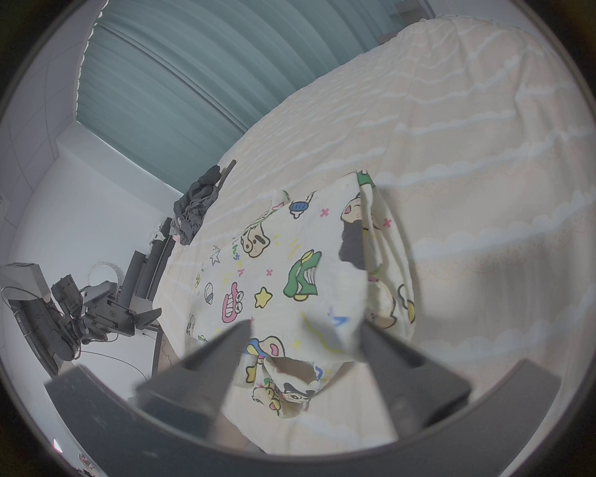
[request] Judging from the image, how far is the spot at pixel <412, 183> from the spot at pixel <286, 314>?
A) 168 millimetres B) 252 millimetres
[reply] A
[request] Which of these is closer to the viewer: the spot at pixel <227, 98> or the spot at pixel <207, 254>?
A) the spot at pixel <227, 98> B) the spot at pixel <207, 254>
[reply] B
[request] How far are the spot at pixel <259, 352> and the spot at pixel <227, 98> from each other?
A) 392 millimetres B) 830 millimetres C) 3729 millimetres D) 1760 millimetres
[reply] D
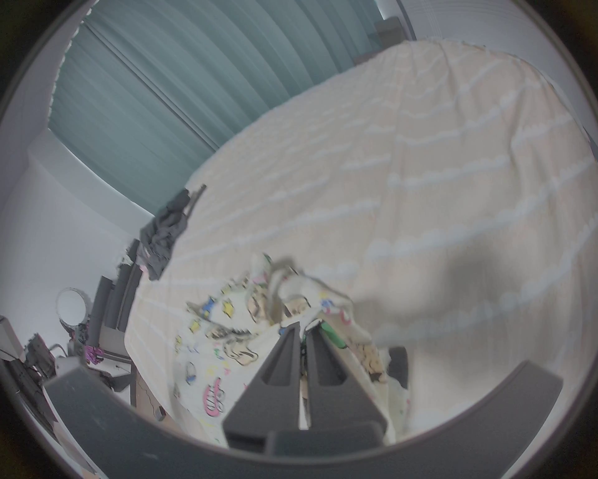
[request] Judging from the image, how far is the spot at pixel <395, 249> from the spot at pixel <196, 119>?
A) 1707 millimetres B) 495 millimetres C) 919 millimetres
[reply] A
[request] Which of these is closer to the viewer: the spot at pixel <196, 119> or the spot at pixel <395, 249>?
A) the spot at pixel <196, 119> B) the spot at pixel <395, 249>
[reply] B
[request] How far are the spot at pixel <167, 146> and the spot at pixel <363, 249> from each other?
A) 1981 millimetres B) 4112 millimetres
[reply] A
